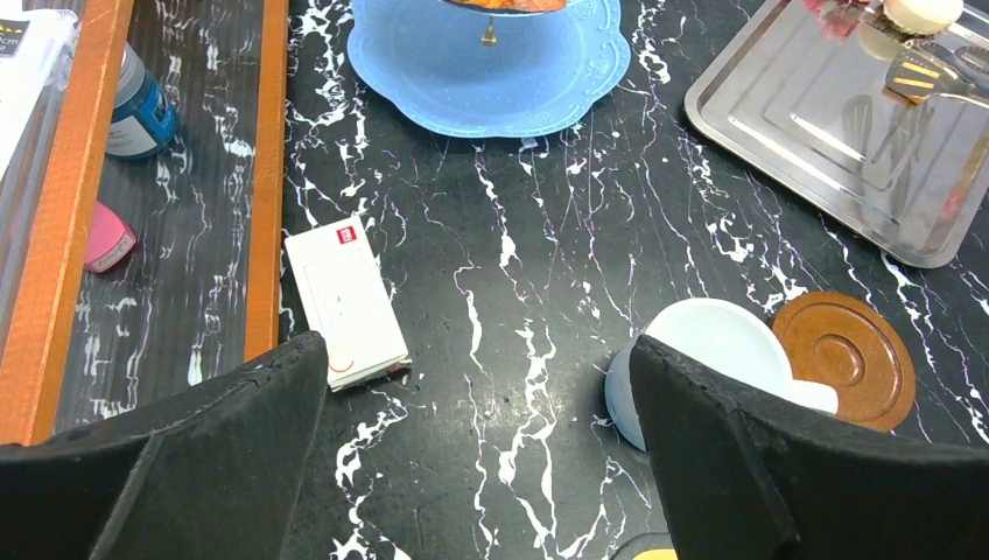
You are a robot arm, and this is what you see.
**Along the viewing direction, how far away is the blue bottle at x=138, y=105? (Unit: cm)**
35.8 centimeters

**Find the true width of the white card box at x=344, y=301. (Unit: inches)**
2.1 inches

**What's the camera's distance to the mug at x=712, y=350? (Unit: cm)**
29.4 centimeters

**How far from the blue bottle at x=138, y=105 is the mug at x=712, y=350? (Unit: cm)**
42.2 centimeters

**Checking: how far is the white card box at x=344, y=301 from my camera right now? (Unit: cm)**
33.8 centimeters

